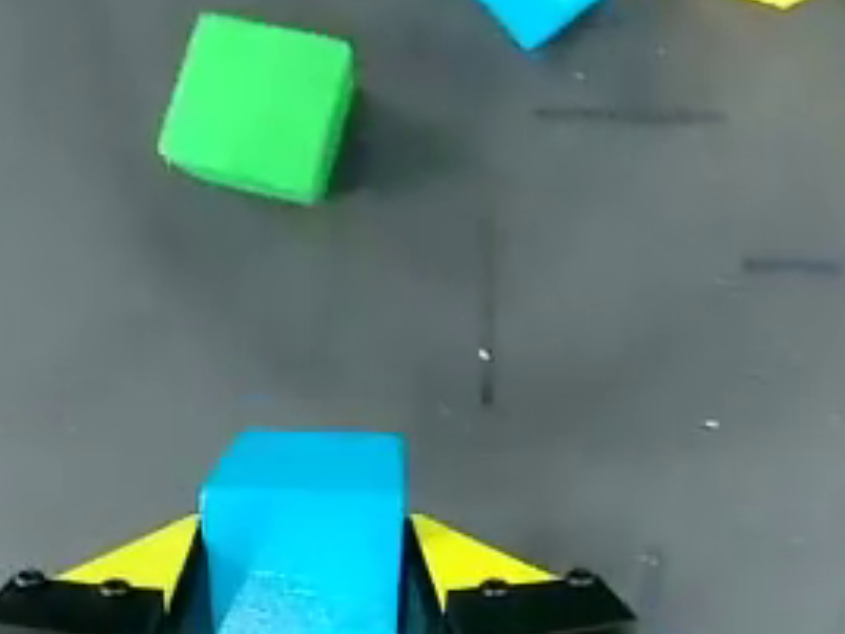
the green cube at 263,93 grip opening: 3 centimeters
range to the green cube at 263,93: 12 centimeters
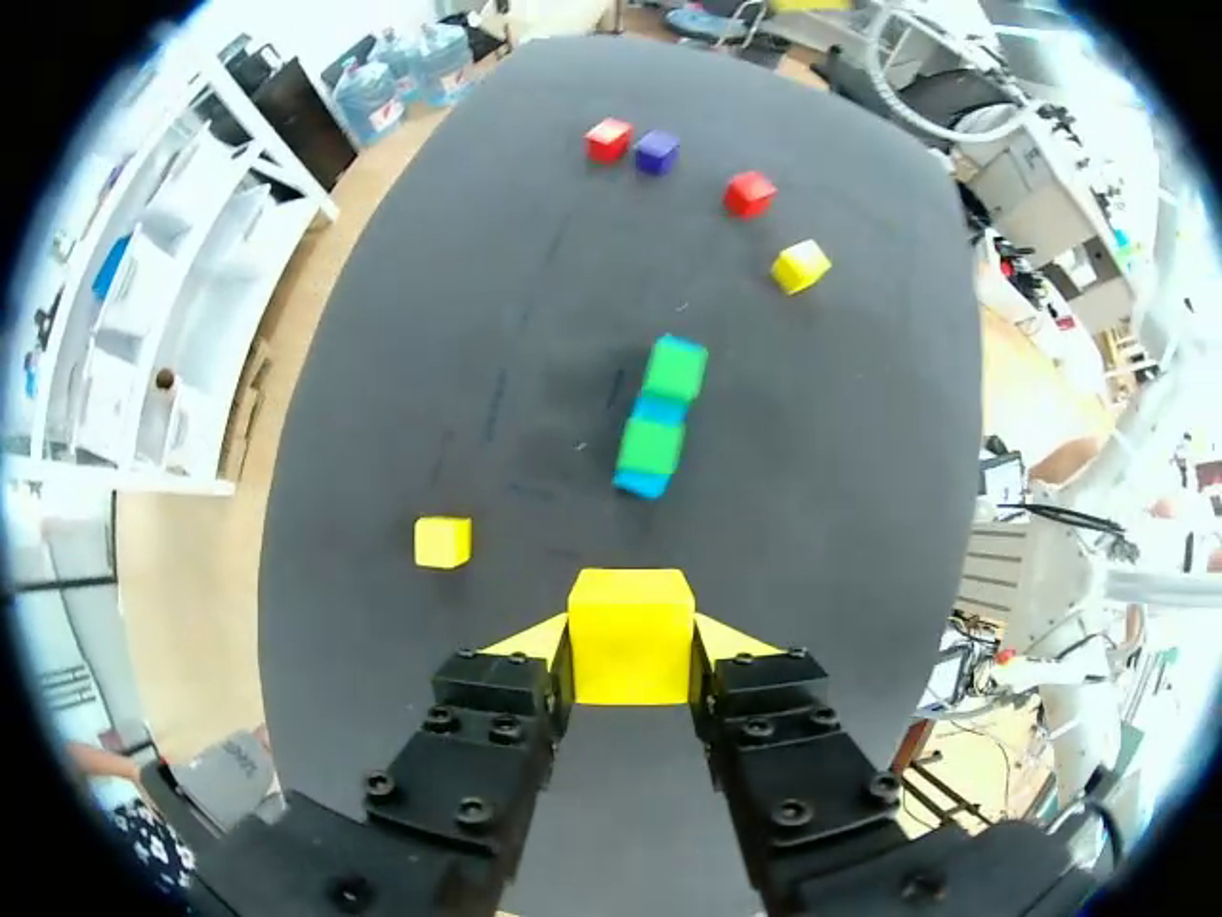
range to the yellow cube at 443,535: 25 centimeters
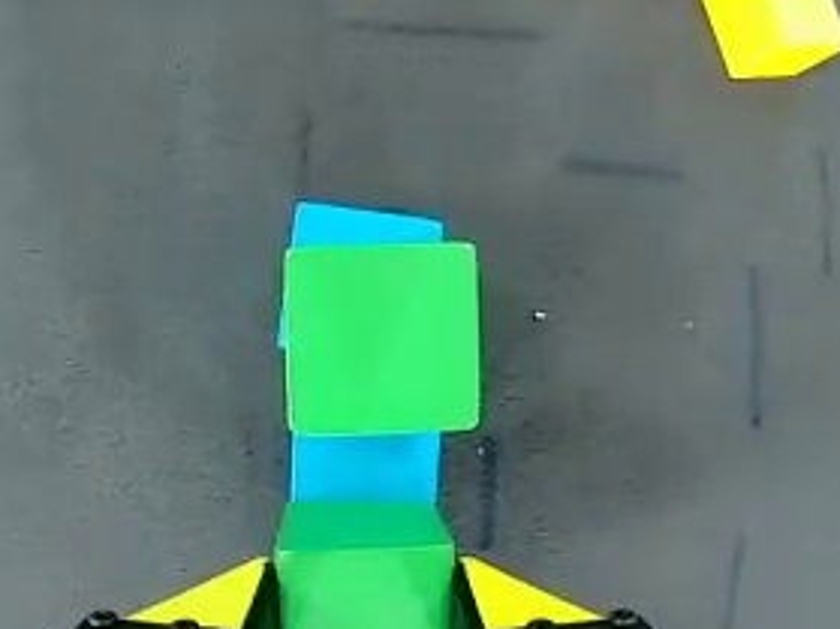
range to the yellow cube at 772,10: 13 centimeters
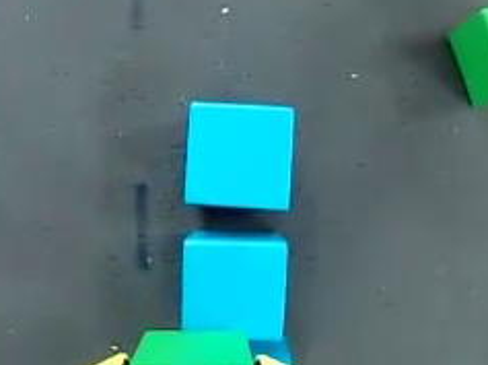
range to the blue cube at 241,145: 12 centimeters
